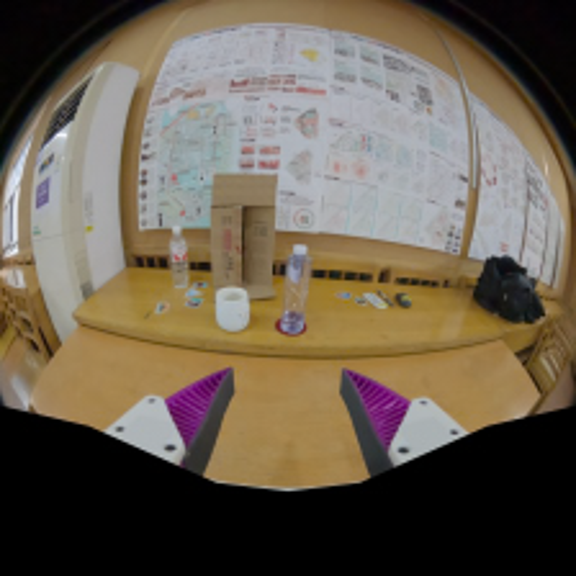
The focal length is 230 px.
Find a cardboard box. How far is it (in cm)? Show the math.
Location: (243, 235)
Endpoints: (211, 235), (273, 236)
Apparent span = √((273 − 211)² + (236 − 235)²) = 62 px
Actual span ≈ 21.5 cm
Depth = focal length × actual span / apparent span = 230 × 21.5 / 62 = 79.8 cm
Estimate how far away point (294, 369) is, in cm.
54.8
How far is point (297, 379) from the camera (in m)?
0.519
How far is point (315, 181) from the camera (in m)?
0.835
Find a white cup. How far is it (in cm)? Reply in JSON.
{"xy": [232, 304], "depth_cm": 53.6}
